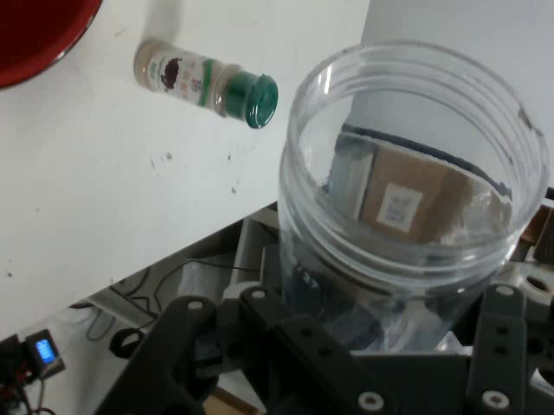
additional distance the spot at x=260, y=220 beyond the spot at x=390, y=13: 328 millimeters.
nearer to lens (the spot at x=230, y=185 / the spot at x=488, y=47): The spot at x=230, y=185.
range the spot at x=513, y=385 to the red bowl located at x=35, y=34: 249 millimeters.
